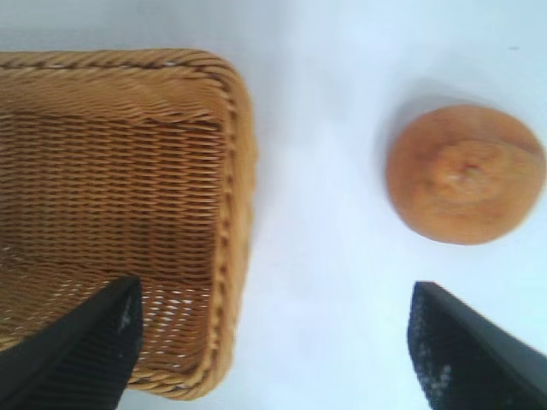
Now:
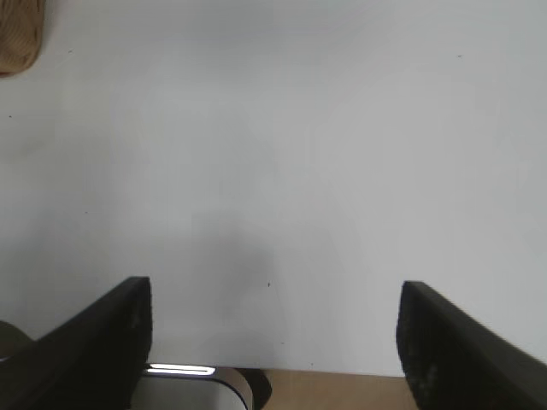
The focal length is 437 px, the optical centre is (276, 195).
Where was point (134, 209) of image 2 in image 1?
out of view
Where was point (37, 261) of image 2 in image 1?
out of view
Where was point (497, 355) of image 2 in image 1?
on the gripper
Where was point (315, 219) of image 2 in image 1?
out of view
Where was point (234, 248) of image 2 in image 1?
out of view
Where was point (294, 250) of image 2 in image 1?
out of view
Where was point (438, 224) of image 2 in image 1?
out of view
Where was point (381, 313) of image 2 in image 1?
out of view
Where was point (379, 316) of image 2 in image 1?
out of view
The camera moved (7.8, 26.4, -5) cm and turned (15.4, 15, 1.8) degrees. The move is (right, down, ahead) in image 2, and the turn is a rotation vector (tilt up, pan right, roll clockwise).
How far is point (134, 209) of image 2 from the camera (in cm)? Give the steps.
Same point in image 1: out of view, so can't triangulate
Estimated depth ~ 31.5 cm
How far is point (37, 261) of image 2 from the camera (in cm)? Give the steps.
Same point in image 1: out of view, so can't triangulate
Estimated depth ~ 30.9 cm
